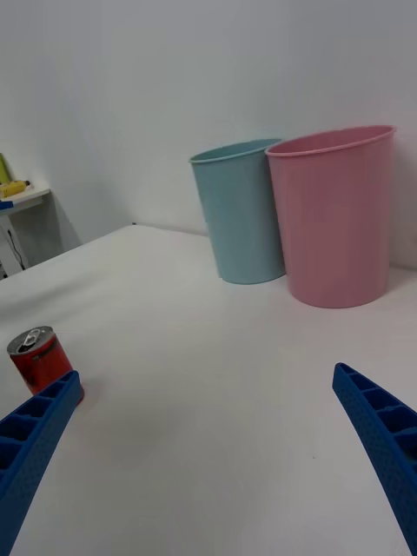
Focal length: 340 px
[request] Which has the larger distance to the camera, point <93, 445> or the light blue bin?
[reply] light blue bin
[request] Could you estimate how far the small red aluminum can is from the camera in cm? Just the number.
[reply] 37.6
[request] Quick one: depth of point <85, 37> in cm? Just the number.
[reply] 91.6
[request] is there a pink bin here
[reply] yep
